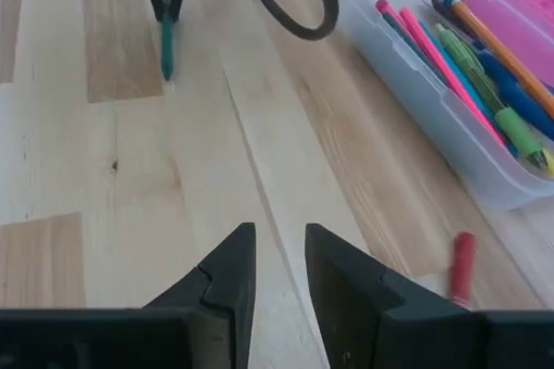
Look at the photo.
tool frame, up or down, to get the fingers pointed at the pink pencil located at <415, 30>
Go up.
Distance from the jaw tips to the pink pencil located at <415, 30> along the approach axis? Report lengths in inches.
7.8 inches along the approach axis.
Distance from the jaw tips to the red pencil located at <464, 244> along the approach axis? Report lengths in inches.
2.7 inches along the approach axis.
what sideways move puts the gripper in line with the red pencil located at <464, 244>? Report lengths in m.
0.108 metres right, more or less.
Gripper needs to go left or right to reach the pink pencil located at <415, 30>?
Looks like right.
